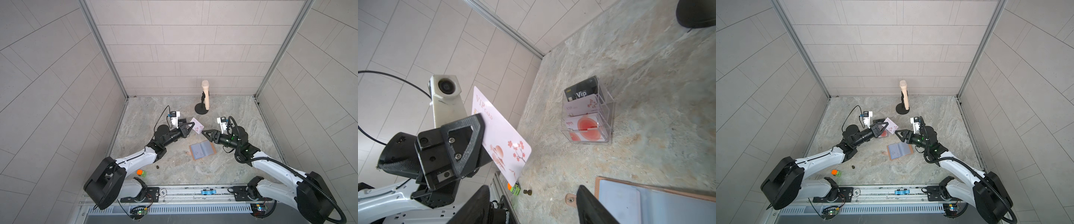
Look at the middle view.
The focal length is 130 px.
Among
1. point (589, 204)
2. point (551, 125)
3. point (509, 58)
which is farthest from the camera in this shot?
point (509, 58)

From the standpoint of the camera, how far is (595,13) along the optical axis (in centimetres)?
45.6

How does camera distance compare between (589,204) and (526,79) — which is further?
(526,79)

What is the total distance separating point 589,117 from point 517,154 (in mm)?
206

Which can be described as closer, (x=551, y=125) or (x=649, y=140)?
(x=649, y=140)

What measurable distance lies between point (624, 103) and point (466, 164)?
30.8 cm

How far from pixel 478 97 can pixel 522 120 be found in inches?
22.38

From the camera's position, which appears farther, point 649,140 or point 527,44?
point 527,44

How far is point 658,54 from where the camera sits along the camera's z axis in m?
0.24

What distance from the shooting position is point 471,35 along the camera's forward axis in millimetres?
669

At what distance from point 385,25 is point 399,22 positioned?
51mm

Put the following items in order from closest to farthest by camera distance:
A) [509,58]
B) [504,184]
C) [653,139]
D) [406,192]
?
[653,139]
[406,192]
[504,184]
[509,58]

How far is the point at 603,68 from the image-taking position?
34.4 cm

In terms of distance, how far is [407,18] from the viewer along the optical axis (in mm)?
570

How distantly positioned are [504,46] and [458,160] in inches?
28.51

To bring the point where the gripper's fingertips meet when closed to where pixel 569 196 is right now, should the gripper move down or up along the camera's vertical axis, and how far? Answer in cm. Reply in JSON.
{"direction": "down", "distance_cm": 11.9}

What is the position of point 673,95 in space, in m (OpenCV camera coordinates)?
(0.229, -0.035, 0.202)

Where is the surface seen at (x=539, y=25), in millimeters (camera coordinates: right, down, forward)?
(39, -428, 618)

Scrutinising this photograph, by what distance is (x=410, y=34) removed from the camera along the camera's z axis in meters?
0.58

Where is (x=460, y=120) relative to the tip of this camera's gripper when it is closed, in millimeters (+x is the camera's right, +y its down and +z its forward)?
(-88, -49, 59)

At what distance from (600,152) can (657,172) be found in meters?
0.09

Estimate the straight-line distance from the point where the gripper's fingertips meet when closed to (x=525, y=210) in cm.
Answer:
39.4

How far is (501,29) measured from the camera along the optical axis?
71.8 centimetres

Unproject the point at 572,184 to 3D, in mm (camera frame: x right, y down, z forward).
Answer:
(99, 146, 302)

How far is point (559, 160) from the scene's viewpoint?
364mm

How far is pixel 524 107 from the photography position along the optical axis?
81.2cm

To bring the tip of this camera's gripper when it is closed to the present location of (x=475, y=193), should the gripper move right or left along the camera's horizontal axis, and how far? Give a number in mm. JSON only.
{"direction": "left", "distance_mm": 37}
